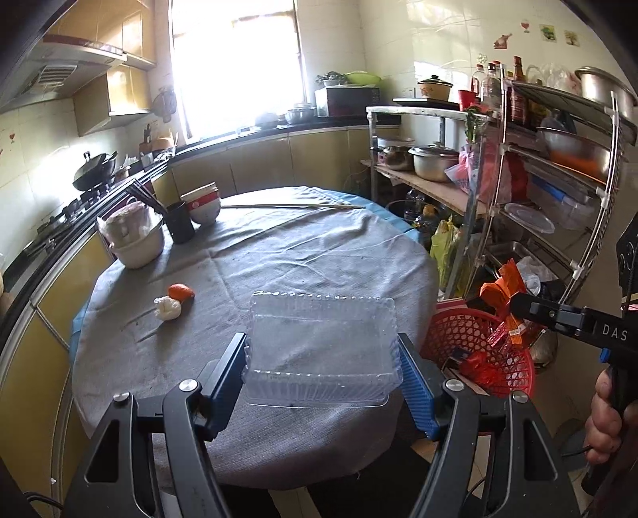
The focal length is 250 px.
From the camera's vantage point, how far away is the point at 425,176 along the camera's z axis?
862 millimetres

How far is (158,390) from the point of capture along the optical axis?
0.268 metres

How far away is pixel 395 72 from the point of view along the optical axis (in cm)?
133.4

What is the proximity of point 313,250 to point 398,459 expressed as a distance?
411mm

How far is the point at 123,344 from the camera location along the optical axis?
33.3 centimetres

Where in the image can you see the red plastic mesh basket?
(459, 331)

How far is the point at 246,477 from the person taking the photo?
188mm

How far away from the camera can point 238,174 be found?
155.1cm

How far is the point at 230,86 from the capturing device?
1.605m

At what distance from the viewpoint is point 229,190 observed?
1.591m

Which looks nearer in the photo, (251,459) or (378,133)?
(251,459)

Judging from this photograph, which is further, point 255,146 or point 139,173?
point 255,146

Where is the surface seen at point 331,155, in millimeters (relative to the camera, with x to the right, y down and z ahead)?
(94, -845, 1615)

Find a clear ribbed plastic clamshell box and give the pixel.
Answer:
[321, 351]

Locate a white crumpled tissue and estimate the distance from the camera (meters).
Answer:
[168,307], 0.365 meters

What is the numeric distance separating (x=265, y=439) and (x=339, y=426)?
0.085 meters

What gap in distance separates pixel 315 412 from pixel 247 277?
0.950 ft

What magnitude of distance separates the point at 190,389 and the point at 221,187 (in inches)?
68.92

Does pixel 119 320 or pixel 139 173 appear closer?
pixel 119 320

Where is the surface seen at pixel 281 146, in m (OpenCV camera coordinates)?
(-0.257, -0.877, 1.515)
